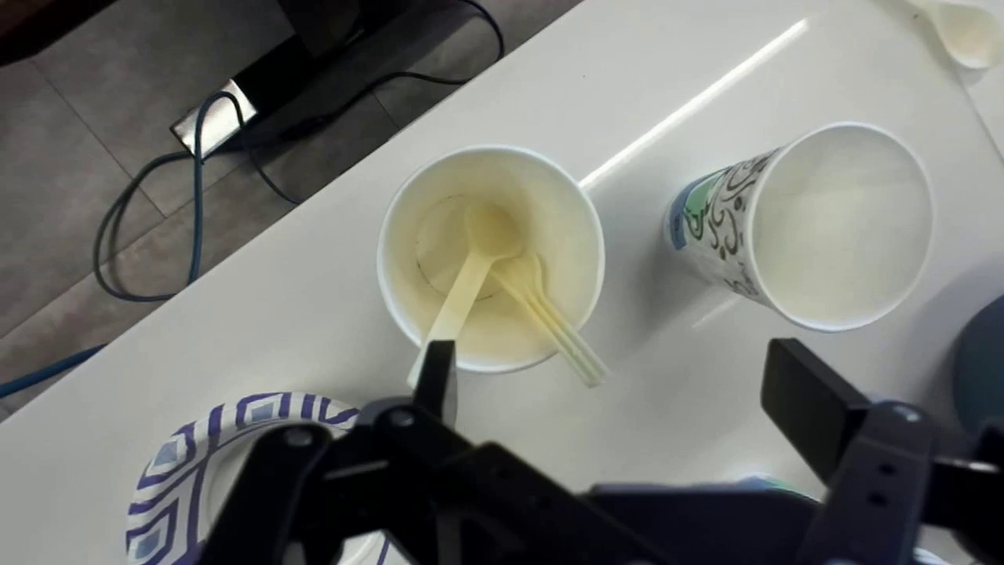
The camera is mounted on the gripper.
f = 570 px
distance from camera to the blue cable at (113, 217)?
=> ~105.1 cm
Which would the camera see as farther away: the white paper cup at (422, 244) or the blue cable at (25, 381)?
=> the blue cable
